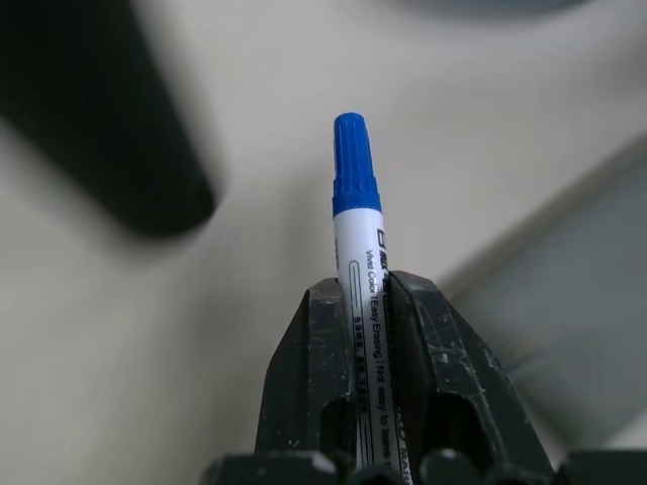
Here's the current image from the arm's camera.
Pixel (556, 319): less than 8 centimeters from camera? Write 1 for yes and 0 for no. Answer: 0
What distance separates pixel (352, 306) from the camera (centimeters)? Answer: 9.1 centimeters
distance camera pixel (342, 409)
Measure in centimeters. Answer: 6.1 centimeters
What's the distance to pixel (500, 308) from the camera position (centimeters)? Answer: 14.0 centimeters
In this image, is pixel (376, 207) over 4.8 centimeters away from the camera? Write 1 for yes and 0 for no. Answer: 1
